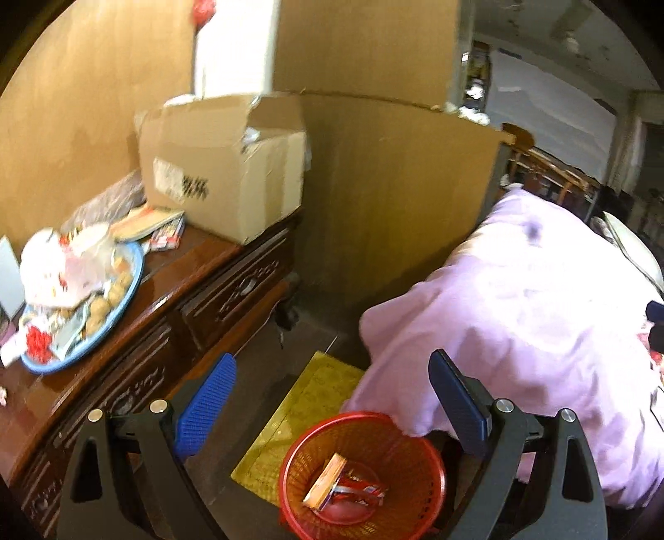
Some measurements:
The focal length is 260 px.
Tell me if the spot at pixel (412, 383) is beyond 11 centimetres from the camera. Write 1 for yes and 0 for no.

1

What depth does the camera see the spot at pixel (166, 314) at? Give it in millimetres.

around 335 millimetres

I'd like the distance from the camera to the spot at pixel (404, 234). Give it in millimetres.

around 554 millimetres

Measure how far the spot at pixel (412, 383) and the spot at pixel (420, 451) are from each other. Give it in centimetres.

around 12.5 centimetres

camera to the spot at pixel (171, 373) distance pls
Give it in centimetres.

around 37.3 centimetres

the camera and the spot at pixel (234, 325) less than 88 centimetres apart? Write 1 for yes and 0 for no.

1

